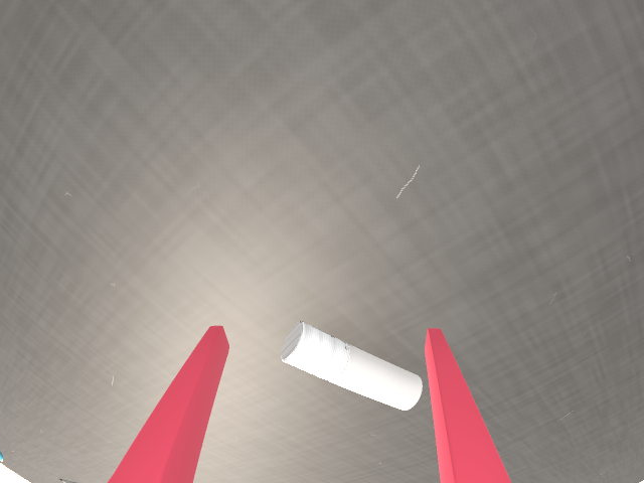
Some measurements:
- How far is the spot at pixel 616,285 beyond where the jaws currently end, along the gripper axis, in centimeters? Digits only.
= 3.2
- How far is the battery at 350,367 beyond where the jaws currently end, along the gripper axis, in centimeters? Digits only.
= 1.8
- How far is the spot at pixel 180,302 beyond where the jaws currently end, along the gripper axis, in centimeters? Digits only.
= 2.8
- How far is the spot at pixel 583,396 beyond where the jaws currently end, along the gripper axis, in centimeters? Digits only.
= 3.4
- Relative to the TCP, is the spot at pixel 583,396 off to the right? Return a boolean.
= True
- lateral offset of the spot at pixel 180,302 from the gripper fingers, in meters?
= left 0.052
